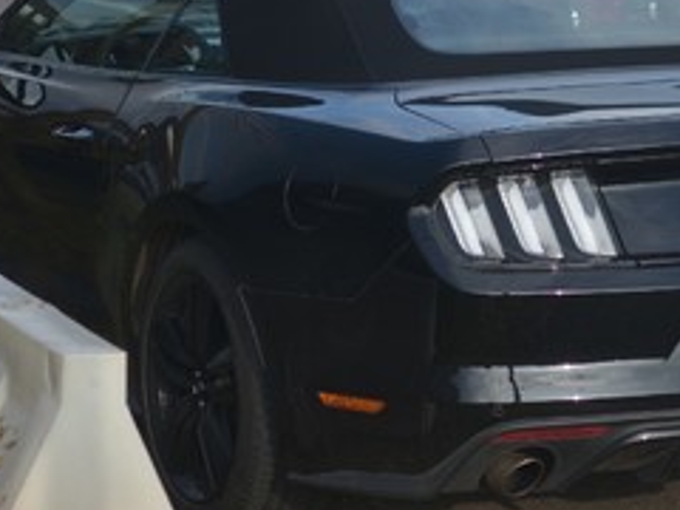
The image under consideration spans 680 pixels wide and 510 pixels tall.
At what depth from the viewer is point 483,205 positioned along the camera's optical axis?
18.2 feet

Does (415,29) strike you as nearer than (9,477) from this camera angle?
No

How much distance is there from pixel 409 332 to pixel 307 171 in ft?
1.60

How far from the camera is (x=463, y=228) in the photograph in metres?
5.52

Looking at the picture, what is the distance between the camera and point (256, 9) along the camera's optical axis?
6.60 meters

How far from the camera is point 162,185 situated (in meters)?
6.32

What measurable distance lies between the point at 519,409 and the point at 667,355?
1.11 ft

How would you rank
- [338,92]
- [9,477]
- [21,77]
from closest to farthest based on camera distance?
[9,477]
[338,92]
[21,77]

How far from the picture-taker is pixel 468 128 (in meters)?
5.65

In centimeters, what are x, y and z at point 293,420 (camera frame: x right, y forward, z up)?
(-10, 586, -36)

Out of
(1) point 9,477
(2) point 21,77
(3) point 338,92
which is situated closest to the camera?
(1) point 9,477

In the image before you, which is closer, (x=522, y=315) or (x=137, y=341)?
(x=522, y=315)

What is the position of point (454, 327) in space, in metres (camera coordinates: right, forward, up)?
(0.23, 5.49, -0.15)

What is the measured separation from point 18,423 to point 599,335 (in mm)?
1192

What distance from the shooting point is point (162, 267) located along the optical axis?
6.32 m

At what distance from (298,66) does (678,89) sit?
0.92 m

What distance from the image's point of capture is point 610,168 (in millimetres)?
5611

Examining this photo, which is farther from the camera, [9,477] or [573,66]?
[573,66]

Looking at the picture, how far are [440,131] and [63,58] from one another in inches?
76.8

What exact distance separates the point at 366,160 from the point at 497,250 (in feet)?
1.21

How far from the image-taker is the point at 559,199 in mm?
5572

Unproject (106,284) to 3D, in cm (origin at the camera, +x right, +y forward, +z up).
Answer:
(-58, 667, -7)

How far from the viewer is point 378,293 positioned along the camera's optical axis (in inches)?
221
